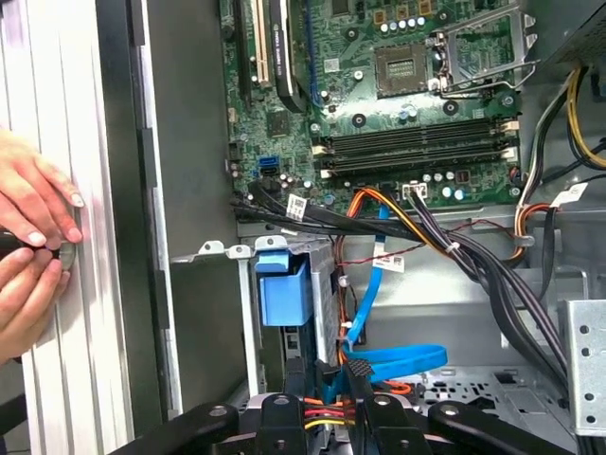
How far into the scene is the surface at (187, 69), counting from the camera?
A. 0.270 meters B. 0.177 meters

A

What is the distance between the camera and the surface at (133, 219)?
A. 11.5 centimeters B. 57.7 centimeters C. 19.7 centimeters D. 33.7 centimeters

C

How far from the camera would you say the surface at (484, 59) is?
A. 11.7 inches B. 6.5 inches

A

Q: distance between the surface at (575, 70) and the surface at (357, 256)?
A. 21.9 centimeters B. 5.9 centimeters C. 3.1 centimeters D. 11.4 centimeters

A

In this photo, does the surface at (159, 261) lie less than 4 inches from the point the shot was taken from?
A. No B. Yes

A

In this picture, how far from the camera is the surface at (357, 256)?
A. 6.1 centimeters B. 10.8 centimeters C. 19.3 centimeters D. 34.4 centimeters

D

